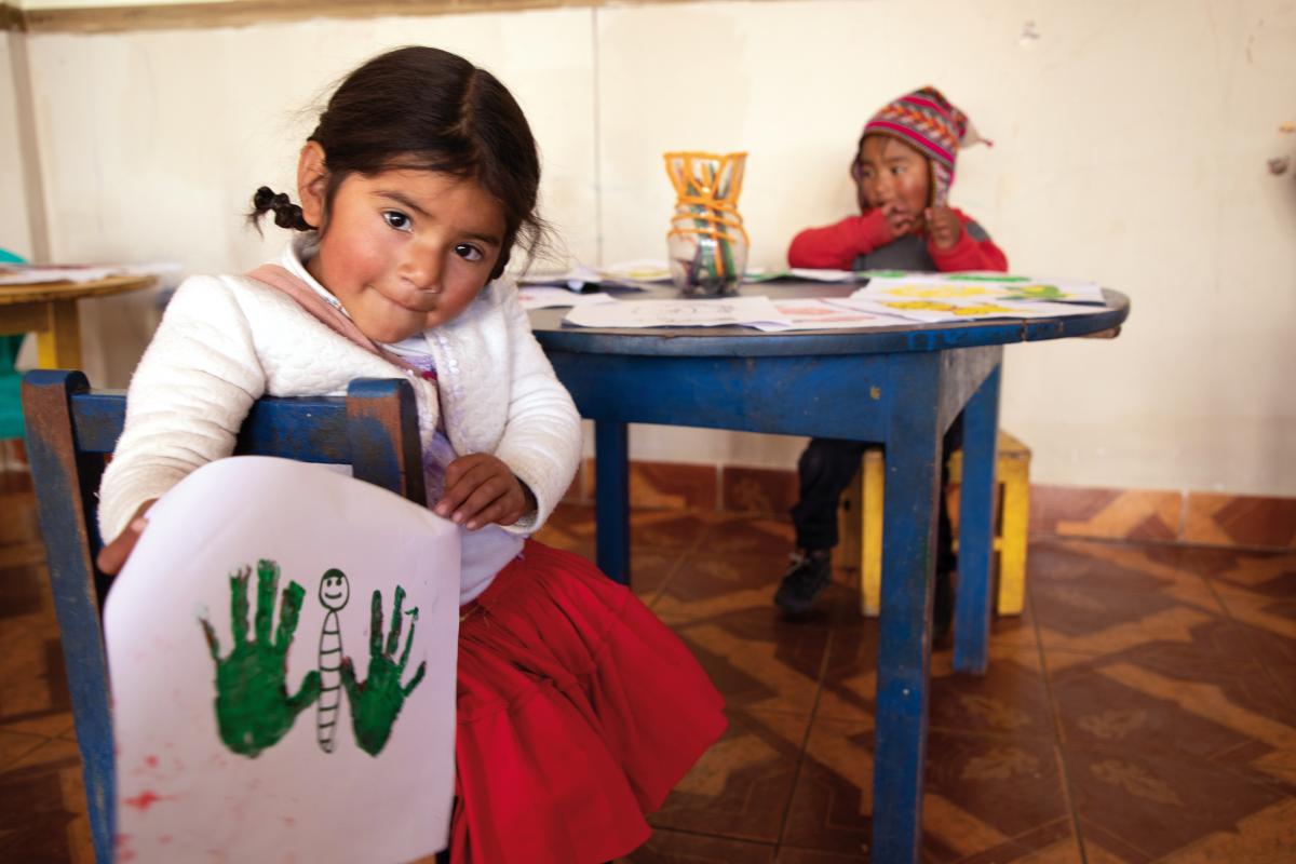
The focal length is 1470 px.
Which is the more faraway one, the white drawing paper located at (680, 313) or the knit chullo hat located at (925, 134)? The knit chullo hat, I'd say.
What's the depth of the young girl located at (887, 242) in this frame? Maybe 2.50 meters.
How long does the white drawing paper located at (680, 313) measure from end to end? 0.24 meters end to end.
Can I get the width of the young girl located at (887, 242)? I'd say 0.36 meters.
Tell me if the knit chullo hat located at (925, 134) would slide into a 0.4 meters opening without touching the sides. Yes.
